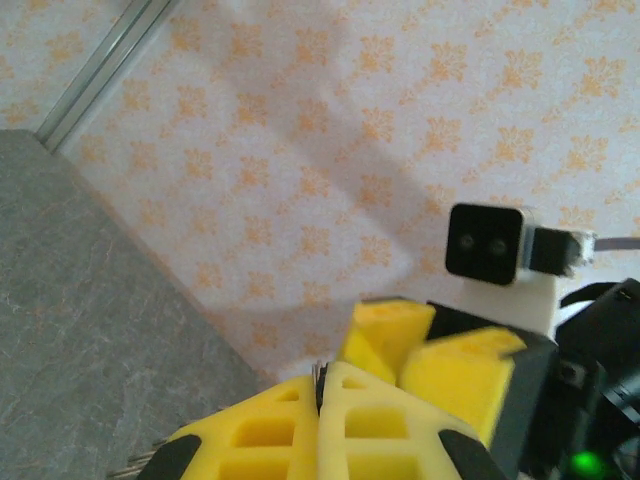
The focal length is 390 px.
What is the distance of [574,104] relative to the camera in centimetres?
50.6

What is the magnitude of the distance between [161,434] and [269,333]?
25.9cm

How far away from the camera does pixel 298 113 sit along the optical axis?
0.576 metres

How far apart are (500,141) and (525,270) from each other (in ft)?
1.309

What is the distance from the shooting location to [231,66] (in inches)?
22.60

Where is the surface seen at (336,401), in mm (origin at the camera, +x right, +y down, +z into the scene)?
(4, 28, 68)

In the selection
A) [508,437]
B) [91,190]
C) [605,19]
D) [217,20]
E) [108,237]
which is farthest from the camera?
[91,190]

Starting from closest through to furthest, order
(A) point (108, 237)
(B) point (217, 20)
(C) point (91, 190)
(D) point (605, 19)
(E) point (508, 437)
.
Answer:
(E) point (508, 437) < (D) point (605, 19) < (B) point (217, 20) < (A) point (108, 237) < (C) point (91, 190)

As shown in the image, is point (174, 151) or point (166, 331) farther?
point (174, 151)

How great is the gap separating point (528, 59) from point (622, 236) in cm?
27.6

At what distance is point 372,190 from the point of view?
0.588 metres

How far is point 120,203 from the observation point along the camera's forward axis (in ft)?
2.206

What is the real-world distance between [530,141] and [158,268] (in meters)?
0.586

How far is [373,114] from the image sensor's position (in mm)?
558

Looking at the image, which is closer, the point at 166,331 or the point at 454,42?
the point at 454,42

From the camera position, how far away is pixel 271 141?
1.952 feet

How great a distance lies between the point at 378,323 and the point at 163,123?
56.7cm

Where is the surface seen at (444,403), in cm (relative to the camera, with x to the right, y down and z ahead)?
(4.4, 5.6, 13.4)

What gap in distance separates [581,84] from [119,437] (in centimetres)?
69.4

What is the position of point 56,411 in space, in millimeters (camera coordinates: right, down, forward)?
(-259, 171, 390)

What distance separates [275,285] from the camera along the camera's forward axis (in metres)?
0.662

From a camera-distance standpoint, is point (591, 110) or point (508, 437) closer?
point (508, 437)

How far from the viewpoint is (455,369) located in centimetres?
13.5
